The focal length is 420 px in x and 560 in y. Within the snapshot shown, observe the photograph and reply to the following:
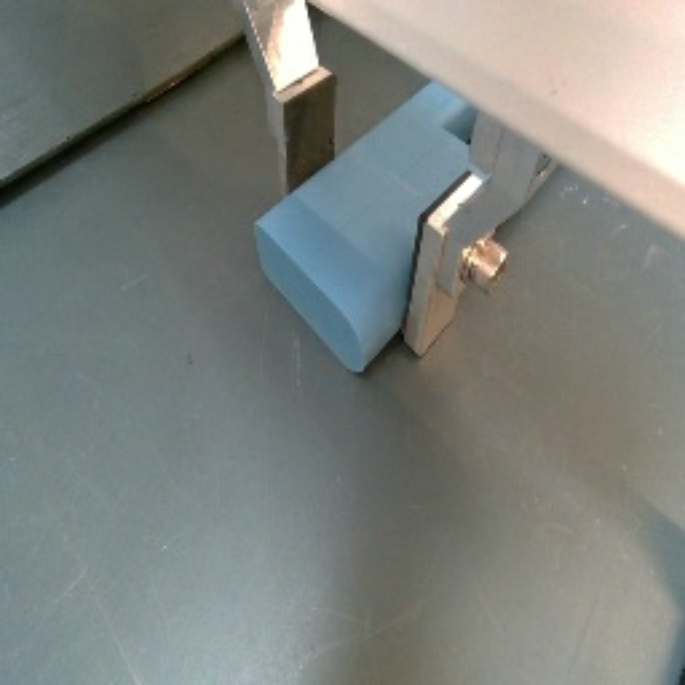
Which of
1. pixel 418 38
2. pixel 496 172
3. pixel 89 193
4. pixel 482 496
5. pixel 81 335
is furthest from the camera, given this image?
pixel 89 193

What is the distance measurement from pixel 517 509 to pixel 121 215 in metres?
0.17

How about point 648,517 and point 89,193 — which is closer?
point 648,517

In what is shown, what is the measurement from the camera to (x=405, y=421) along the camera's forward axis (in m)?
0.13

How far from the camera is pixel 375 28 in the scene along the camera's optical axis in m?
0.08

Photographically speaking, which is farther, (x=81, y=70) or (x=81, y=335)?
(x=81, y=70)

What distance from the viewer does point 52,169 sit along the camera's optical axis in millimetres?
188

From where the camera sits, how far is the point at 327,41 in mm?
235

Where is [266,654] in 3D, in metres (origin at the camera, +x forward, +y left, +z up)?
(0.099, 0.016, -0.055)

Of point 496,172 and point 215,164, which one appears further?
point 215,164

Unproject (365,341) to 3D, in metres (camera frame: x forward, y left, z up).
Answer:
(0.124, -0.009, 0.001)

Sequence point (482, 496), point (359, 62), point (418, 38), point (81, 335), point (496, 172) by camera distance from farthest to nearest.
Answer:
point (359, 62)
point (81, 335)
point (482, 496)
point (496, 172)
point (418, 38)

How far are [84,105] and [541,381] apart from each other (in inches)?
8.16

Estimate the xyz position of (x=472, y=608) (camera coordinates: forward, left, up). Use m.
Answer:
(0.102, -0.034, -0.049)

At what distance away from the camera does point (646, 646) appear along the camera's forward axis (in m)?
0.10

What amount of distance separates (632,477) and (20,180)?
0.815 feet

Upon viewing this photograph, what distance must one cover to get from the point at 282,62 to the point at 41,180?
12.6 centimetres

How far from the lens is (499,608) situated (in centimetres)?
10.2

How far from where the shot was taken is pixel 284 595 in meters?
0.10

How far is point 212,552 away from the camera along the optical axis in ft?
0.36

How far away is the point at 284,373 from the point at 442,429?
0.167 feet

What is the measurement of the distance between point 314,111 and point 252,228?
0.139 feet

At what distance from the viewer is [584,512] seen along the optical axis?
0.368 feet
